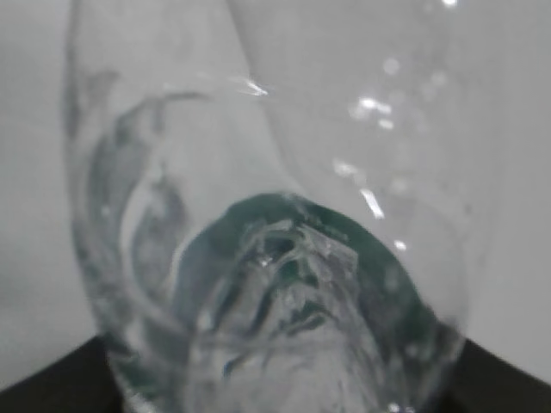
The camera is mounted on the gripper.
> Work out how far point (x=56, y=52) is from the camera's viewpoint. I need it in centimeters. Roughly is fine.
25cm
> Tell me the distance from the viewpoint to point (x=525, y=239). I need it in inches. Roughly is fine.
14in
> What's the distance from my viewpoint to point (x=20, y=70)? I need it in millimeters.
222mm
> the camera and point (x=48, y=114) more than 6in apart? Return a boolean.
true
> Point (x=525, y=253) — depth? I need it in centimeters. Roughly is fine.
35cm
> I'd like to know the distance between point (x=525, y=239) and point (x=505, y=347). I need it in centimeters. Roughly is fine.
9cm
